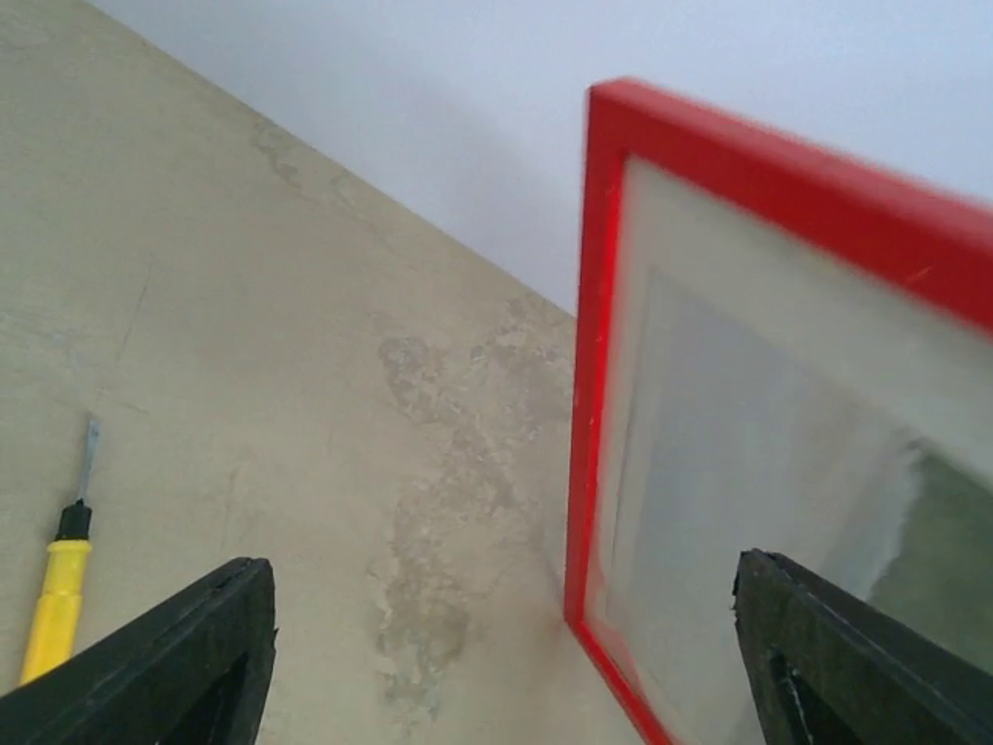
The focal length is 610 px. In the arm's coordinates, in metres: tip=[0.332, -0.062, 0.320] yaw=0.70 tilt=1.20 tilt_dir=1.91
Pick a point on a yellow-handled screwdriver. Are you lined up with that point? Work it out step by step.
Yellow-handled screwdriver: at (59, 604)
Spot straight below the gripper: (79, 726)
Error right in the picture ≈ -0.029 m
Error up in the picture ≈ 0.048 m
Picture right, in the arm's axes = (cos(yaw), sin(yaw)) = (cos(0.70), sin(0.70)) = (0.765, 0.644)
Picture up, in the arm's axes = (-sin(yaw), cos(yaw)) = (-0.644, 0.765)
Move = error right × picture right + error up × picture up = -0.029 × (0.765, 0.644) + 0.048 × (-0.644, 0.765) = (-0.053, 0.018) m
Goal = tip + move = (0.332, -0.062) + (-0.053, 0.018) = (0.279, -0.044) m
Length of the move = √((-0.053)² + 0.018²) = 0.056 m
Lined up (within 0.02 m)? 0.056 ≥ 0.02, so no
